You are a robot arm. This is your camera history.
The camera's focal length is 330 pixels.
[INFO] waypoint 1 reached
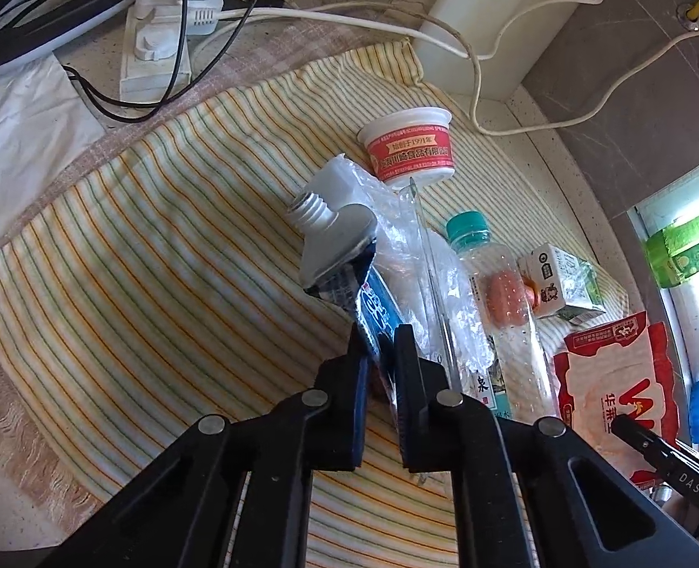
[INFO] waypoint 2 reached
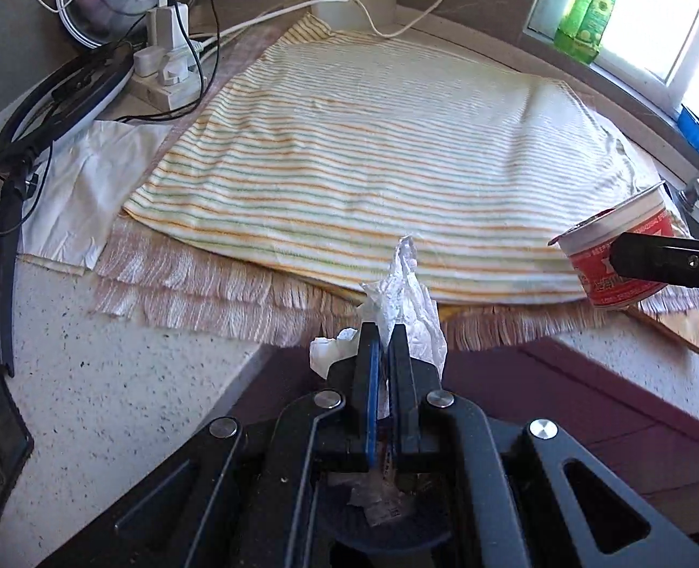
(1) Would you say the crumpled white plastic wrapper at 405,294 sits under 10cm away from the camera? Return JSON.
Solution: {"answer": false}
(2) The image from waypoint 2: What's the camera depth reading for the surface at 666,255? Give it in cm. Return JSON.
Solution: {"answer_cm": 8.6}
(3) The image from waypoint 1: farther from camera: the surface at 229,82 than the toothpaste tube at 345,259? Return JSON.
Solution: {"answer": true}
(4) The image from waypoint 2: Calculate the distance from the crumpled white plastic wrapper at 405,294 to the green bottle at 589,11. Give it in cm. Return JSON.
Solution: {"answer_cm": 69.4}
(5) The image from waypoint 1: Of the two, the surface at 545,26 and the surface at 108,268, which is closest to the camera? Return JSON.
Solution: {"answer": "surface at 108,268"}
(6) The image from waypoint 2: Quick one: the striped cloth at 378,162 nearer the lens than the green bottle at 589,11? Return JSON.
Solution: {"answer": true}
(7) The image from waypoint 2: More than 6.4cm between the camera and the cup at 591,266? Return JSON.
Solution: {"answer": true}
